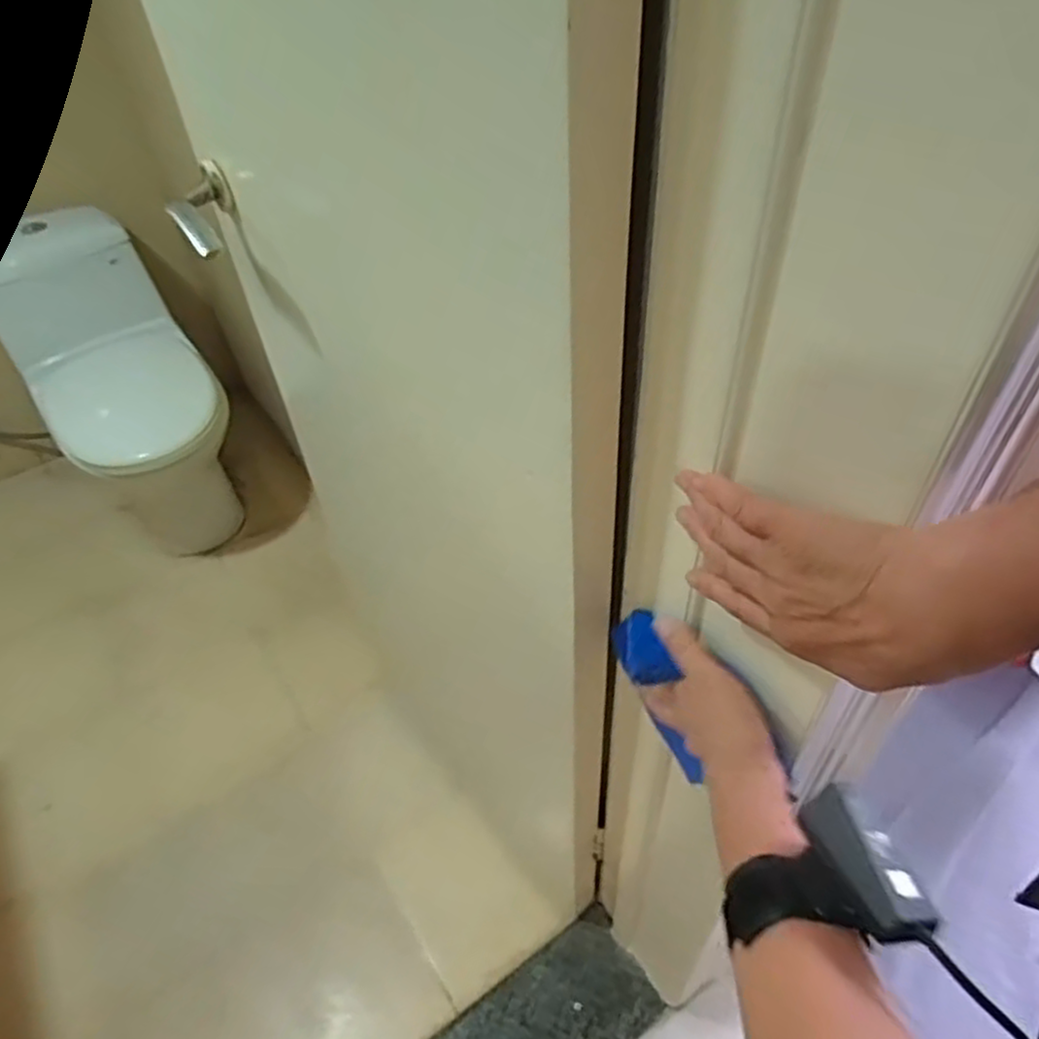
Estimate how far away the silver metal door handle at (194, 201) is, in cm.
72.7
